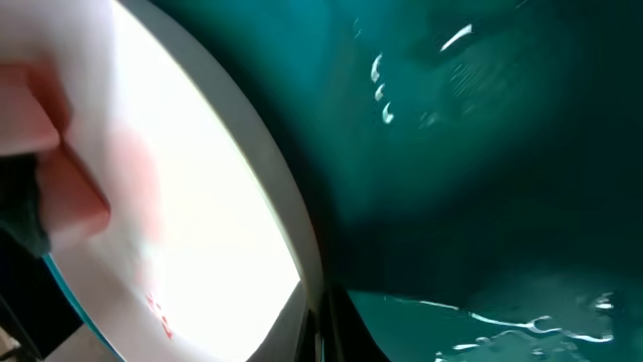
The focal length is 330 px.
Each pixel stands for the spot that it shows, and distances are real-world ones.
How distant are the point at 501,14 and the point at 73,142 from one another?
0.518ft

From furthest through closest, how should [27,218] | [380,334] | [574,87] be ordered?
[27,218], [380,334], [574,87]

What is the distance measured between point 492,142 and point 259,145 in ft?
0.18

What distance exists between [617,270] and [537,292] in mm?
15

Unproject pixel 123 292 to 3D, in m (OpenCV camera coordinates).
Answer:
(-0.110, 0.063, 0.183)

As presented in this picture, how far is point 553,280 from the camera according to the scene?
0.07m

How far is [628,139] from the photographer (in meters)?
0.06

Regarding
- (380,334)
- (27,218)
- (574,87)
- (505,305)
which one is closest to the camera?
(574,87)

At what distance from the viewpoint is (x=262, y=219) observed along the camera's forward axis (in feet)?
0.32

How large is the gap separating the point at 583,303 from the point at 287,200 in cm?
7.0

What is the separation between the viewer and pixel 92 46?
0.10 metres

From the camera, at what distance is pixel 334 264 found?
10.2cm

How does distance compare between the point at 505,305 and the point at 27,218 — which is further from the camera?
the point at 27,218

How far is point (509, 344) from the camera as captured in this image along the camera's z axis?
0.268 feet

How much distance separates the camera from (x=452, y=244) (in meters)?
0.08

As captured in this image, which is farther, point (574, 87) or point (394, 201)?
point (394, 201)

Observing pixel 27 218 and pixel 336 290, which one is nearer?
pixel 336 290

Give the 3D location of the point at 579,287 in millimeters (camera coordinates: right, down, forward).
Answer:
(55, 23, 68)

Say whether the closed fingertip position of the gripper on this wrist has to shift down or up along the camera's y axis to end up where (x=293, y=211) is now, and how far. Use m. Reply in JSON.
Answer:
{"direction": "up", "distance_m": 0.026}

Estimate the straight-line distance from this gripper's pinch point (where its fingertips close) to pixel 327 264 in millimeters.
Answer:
12

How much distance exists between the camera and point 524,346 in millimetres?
80

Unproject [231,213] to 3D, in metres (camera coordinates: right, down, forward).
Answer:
(-0.028, 0.011, 0.104)

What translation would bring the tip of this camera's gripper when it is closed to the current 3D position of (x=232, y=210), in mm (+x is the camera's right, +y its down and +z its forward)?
(-27, -25, 8)

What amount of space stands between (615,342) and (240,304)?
0.356 feet

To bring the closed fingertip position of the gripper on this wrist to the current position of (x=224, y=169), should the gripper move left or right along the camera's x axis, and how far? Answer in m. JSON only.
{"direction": "left", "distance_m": 0.028}

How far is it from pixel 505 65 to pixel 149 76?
3.66 inches

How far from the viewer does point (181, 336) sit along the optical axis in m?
0.17
